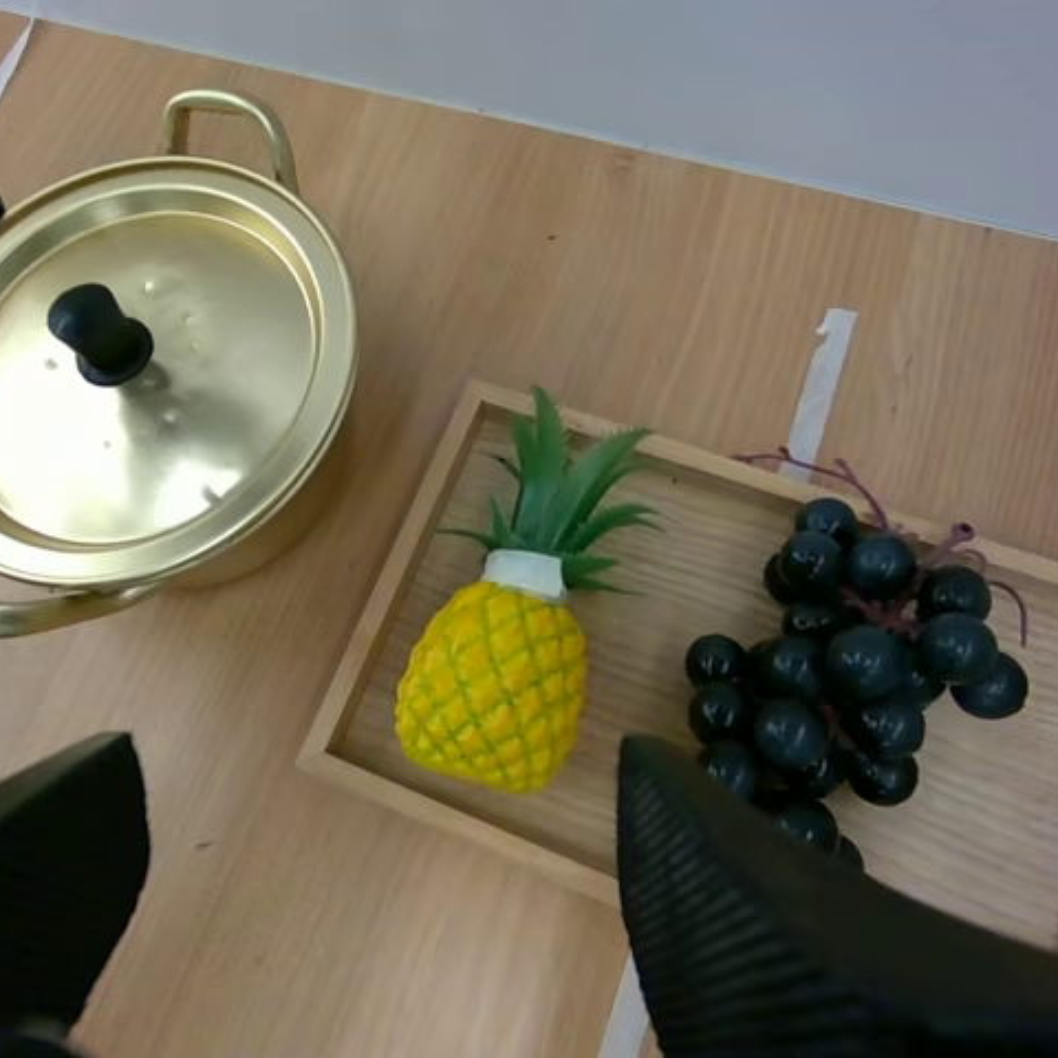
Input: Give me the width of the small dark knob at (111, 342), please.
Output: 2 cm
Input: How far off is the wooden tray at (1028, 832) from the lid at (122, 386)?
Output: 34 cm
